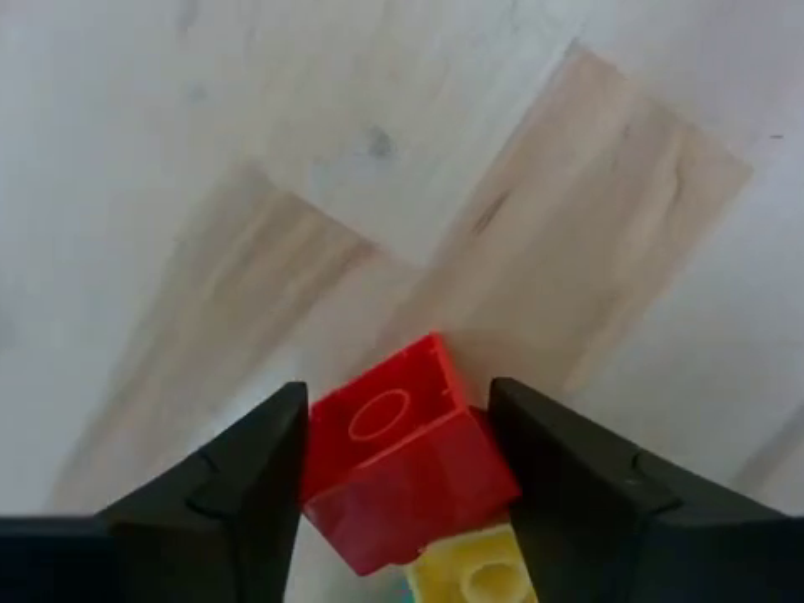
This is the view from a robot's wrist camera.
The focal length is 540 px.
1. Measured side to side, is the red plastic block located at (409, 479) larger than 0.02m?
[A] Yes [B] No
A
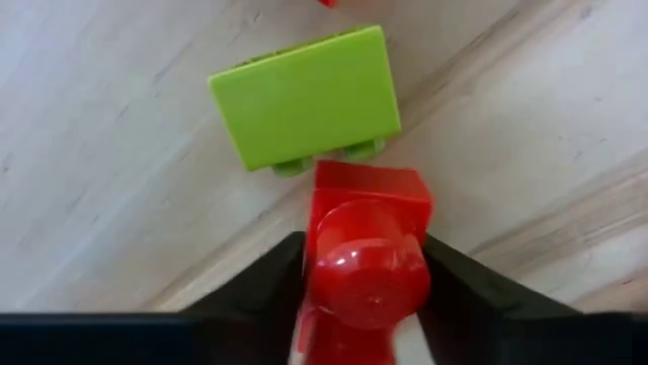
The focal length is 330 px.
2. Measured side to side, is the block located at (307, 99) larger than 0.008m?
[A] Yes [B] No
A
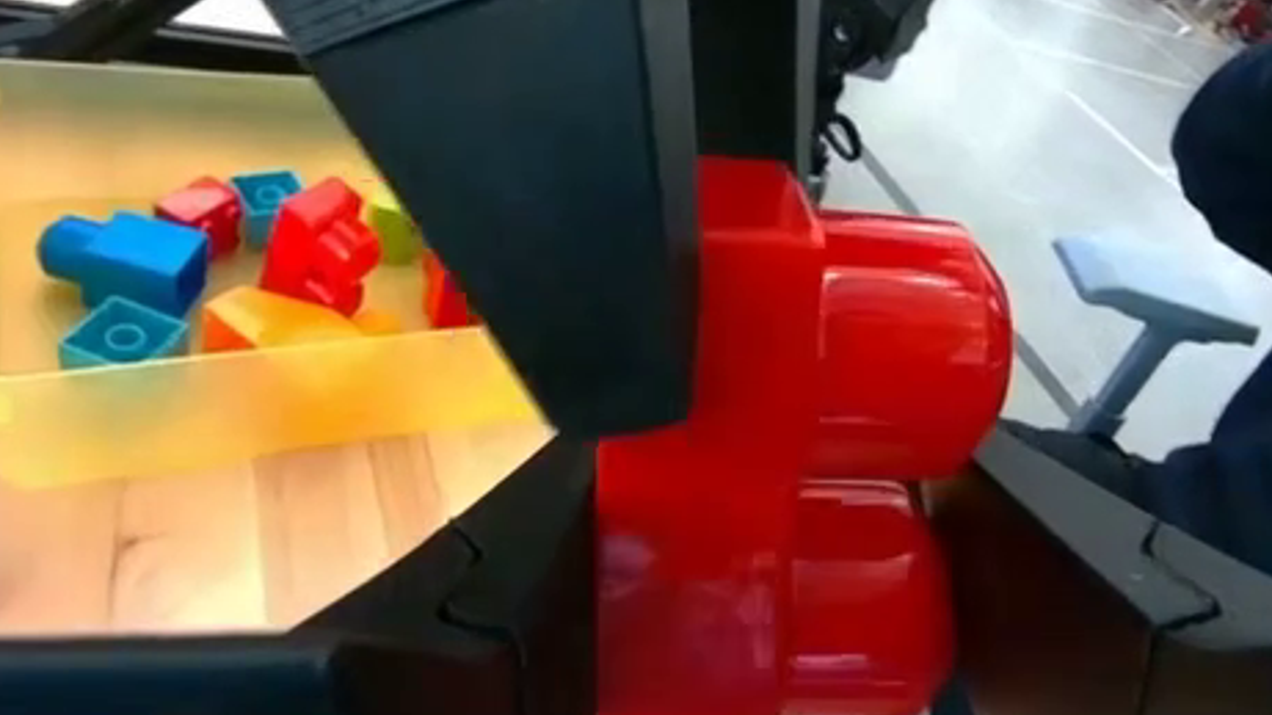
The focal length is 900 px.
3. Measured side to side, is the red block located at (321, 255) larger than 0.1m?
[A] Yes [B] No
B
